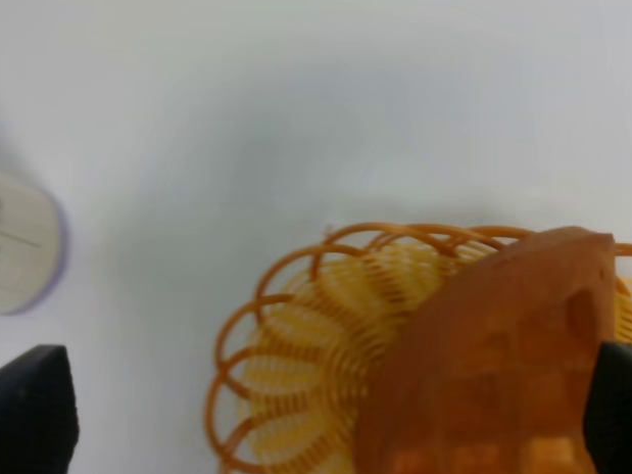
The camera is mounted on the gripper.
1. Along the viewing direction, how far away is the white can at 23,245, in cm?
28.5
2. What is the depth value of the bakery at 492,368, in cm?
17.5
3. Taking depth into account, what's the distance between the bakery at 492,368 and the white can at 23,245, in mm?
217
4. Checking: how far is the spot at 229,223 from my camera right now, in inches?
11.1
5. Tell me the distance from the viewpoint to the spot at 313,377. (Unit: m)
0.233
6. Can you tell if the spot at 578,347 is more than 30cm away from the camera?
No.
